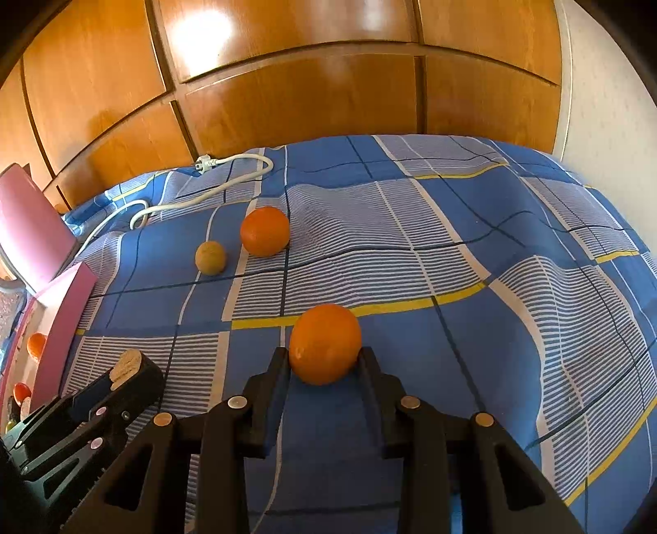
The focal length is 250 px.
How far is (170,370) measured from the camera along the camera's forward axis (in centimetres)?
13.5

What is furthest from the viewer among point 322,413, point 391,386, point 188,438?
point 322,413

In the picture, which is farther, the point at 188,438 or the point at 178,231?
the point at 178,231

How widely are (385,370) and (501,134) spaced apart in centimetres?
51.8

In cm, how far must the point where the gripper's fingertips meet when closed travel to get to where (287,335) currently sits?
2.7

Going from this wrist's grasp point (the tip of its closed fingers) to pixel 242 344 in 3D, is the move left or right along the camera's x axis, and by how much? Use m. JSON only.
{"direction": "left", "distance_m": 0.049}

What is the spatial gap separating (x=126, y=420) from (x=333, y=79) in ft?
1.484

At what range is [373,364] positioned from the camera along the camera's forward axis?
104 mm

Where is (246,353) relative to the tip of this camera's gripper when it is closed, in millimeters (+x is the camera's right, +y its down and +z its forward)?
(-45, 2, 10)

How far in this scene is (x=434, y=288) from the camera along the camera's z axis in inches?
5.85

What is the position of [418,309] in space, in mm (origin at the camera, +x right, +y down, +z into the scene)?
(56, 13, 141)

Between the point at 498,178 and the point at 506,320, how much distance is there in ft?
0.632

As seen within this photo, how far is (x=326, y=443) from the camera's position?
100 millimetres

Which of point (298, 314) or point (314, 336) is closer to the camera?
point (314, 336)

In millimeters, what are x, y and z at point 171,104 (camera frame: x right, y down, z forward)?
(-246, -296, 274)

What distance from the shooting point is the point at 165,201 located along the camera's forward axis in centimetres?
30.1

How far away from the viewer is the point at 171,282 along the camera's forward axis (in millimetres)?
190

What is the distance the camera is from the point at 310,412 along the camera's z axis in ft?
0.365

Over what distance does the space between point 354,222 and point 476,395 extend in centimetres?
15.7

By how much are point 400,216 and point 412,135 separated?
0.229 meters

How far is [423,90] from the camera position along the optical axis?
0.968 ft

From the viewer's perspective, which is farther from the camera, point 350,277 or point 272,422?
point 350,277

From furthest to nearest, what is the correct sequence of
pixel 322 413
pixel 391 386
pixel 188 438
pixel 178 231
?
pixel 178 231
pixel 322 413
pixel 391 386
pixel 188 438

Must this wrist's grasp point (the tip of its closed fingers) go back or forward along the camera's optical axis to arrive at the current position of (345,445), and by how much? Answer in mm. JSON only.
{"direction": "back", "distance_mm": 31}

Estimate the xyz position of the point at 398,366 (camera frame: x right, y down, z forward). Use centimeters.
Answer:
(3.8, 4.1, 12.0)

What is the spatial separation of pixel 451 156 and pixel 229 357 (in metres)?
0.342

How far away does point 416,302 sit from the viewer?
14.4 centimetres
